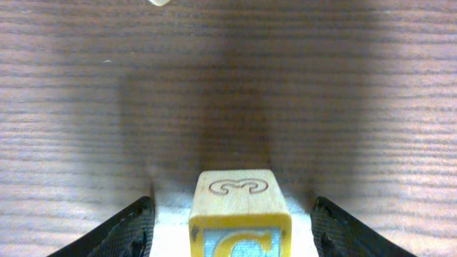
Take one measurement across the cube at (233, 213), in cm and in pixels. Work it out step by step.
Actual size ~ 2.8 cm
Endpoints: (191, 213), (288, 213)
Apparent size = 288 - 191 = 97 px
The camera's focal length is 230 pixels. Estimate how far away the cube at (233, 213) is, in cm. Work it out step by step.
Distance = focal length * actual size / apparent size = 230 * 2.8 / 97 = 6.6 cm
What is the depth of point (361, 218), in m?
0.10
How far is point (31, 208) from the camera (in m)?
0.10
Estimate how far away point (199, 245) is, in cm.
6.6
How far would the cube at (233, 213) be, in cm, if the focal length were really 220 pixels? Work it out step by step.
Distance = focal length * actual size / apparent size = 220 * 2.8 / 97 = 6.4 cm
